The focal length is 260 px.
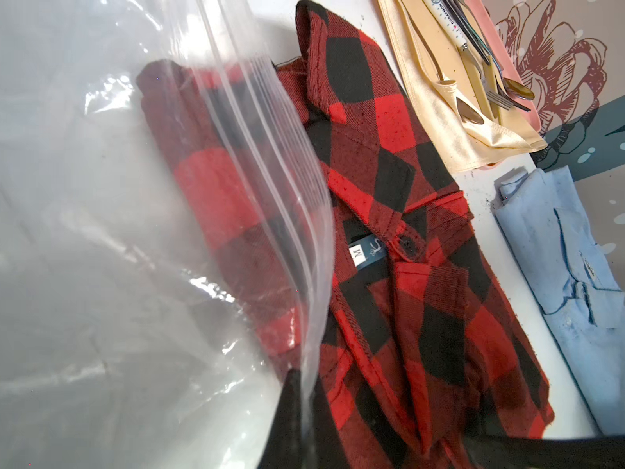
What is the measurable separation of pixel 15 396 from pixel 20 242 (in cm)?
5.2

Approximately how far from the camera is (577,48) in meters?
0.39

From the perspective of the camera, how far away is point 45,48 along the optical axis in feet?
0.34

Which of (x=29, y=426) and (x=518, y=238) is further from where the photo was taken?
(x=518, y=238)

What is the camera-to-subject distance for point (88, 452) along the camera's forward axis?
95 millimetres

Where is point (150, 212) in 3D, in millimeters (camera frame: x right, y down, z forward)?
(-74, -10, 116)

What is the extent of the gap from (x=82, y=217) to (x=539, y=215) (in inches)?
16.92

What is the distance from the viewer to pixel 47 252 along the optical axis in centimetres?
9.8

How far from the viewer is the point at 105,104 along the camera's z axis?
11.3 centimetres

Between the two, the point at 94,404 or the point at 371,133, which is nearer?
the point at 94,404

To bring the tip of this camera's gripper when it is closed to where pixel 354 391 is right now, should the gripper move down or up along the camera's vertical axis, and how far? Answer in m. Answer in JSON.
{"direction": "down", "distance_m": 0.030}

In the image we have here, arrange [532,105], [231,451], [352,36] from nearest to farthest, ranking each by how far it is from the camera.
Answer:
[231,451], [352,36], [532,105]

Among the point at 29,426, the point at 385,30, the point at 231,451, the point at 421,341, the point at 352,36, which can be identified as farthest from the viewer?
the point at 385,30

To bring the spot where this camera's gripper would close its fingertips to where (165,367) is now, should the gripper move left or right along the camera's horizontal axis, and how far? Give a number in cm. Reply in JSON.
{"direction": "left", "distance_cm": 5.9}

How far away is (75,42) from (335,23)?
0.477ft

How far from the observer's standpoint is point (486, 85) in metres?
0.37

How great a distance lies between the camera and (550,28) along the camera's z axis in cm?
40.1

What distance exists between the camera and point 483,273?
0.20m

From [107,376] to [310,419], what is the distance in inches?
3.42

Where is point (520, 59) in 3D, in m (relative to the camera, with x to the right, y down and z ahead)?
(0.334, -0.266, 0.437)

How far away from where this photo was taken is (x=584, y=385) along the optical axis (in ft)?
1.01

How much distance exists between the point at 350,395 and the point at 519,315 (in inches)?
9.60

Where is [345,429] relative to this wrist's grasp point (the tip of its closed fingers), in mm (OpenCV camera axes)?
(21, 45, 42)

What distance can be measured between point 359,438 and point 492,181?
31.7cm

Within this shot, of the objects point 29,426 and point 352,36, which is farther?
point 352,36

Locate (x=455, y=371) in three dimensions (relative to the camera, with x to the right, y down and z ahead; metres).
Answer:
(0.079, 0.071, 0.152)

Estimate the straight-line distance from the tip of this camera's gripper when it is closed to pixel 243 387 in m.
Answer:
0.05
